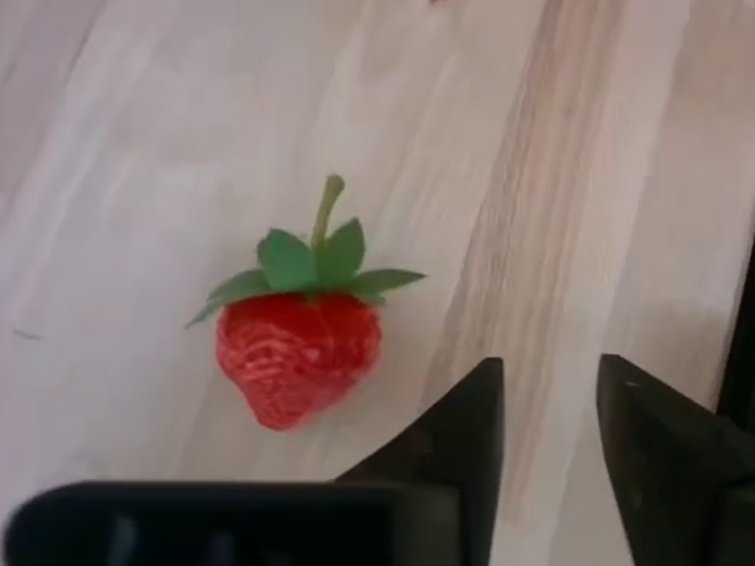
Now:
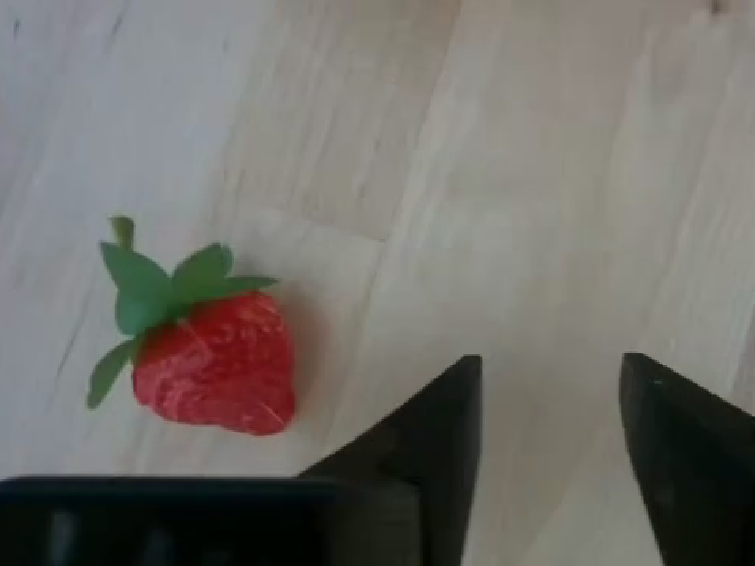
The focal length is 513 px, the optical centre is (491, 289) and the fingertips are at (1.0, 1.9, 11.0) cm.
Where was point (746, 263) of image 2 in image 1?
[449, 248]
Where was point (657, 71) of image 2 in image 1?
[369, 53]
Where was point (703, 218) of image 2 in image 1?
[408, 201]
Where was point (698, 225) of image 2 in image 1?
[403, 207]
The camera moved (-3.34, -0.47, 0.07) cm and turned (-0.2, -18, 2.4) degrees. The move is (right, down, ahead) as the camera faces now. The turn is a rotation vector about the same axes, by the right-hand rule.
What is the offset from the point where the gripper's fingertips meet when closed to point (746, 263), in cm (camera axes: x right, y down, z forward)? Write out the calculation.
In image 1: (449, 248)
Lens distortion: small
Corrected for the turn = (449, 248) rotated by (0.2, 18, -2.4) degrees = (611, 244)
Disparity in x = 611 - 746 = -135 px
Pixels from centre = 611 - 491 = 120 px
Depth = (focal length * move right - pixels from centre * move ahead) / disparity = (513 * (-3.34) - 120 * 0.07) / (-135) = (-1713.42 - 8.4) / (-135) = -1721.82 / (-135) = 12.8 cm
Right of the camera = (x - centre x) * depth / focal length = (746 - 491) * 12.8 / 513 = 6.4 cm
Down from the camera = (y - centre y) * depth / focal length = (263 - 289) * 12.8 / 513 = -0.6 cm
Offset = (right, down, depth) - fingertips = (6.4, -0.6, 12.8) - (1.0, 1.9, 11.0) = (5.4, -2.5, 1.8) cm
Between the fingers? no
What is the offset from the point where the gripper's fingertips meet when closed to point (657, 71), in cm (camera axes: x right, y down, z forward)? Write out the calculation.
In image 1: (369, 53)
Lens distortion: small
Corrected for the turn = (369, 53) rotated by (0.2, 18, -2.4) degrees = (523, 59)
Disparity in x = 523 - 657 = -134 px
Pixels from centre = 523 - 491 = 32 px
Depth = (focal length * move right - pixels from centre * move ahead) / disparity = (513 * (-3.34) - 32 * 0.07) / (-134) = (-1713.42 - 2.24) / (-134) = -1715.66 / (-134) = 12.8 cm
Right of the camera = (x - centre x) * depth / focal length = (657 - 491) * 12.8 / 513 = 4.1 cm
Down from the camera = (y - centre y) * depth / focal length = (71 - 289) * 12.8 / 513 = -5.4 cm
Offset = (right, down, depth) - fingertips = (4.1, -5.4, 12.8) - (1.0, 1.9, 11.0) = (3.1, -7.3, 1.8) cm
Between the fingers? no
